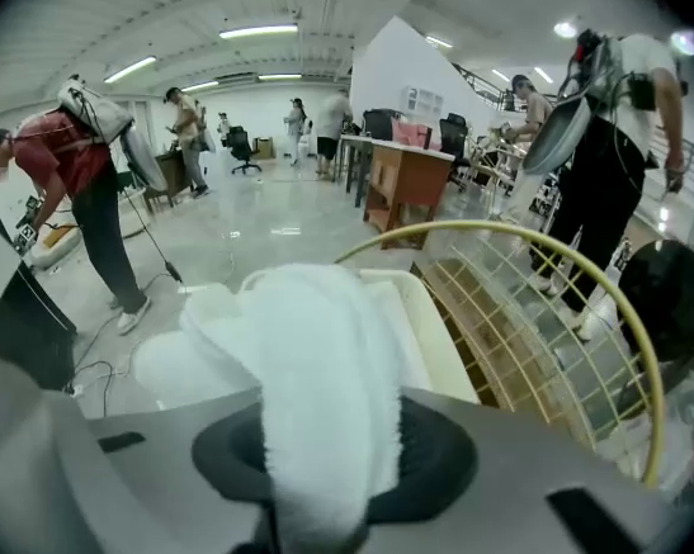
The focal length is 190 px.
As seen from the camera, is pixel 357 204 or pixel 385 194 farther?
pixel 357 204

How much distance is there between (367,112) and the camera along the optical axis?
281.2cm

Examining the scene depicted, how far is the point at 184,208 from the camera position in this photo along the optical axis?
6.867 feet

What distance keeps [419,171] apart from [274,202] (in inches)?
70.47

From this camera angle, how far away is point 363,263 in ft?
4.541

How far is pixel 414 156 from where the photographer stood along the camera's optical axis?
110.5cm

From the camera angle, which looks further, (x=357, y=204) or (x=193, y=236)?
(x=357, y=204)

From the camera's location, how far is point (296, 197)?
2448mm

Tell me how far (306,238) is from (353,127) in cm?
236.4

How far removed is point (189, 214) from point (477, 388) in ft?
10.088

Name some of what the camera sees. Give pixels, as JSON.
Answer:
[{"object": "towel", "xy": [310, 347]}]

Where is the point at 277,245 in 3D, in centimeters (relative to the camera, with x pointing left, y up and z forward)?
(56.6, 26.3, 149.1)

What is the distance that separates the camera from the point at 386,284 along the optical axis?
300 millimetres

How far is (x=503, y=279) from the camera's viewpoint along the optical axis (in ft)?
3.237

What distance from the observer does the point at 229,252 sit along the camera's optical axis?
1.374 meters

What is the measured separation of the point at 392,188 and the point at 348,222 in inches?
27.91

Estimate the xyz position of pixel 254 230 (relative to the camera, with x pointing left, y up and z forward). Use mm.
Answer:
(871, 454, 1674)

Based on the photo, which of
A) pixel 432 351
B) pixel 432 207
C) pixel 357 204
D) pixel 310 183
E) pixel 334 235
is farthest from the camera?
pixel 310 183
